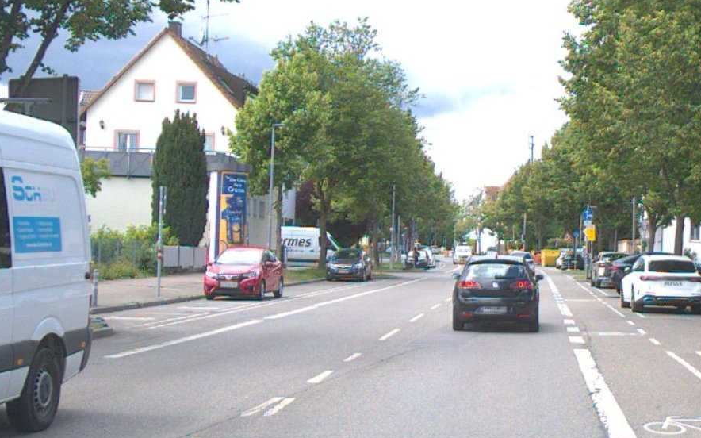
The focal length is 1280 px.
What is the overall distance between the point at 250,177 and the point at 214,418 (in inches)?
1681

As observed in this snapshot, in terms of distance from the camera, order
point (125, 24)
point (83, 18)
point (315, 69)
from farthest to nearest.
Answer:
point (315, 69) → point (125, 24) → point (83, 18)

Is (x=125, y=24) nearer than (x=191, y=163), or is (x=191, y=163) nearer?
(x=125, y=24)

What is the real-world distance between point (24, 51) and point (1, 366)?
14.3m

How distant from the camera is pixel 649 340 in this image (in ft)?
76.3

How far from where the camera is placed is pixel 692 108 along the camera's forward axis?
30.6 m

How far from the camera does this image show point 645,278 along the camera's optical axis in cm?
3279

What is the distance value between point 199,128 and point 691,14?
2898 centimetres

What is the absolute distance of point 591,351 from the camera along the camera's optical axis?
20.4 m

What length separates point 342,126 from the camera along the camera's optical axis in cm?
6464

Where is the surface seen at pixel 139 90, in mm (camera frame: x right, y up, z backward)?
(-10331, 6039, -64772)

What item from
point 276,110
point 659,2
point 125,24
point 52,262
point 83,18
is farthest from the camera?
point 276,110

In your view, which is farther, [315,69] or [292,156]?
[315,69]

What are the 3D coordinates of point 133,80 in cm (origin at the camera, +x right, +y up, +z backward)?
(-1060, 647, -6464)

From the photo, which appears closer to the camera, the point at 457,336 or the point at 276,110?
the point at 457,336

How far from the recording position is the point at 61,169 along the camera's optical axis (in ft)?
38.4

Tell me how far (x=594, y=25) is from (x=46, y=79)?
16801 millimetres

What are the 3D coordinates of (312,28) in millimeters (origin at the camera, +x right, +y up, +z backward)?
(-1994, 9502, -68151)

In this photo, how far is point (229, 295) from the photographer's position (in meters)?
37.8

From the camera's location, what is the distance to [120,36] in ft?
77.0

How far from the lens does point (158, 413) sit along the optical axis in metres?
12.5

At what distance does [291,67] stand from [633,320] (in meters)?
30.1

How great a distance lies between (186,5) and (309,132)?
3279cm
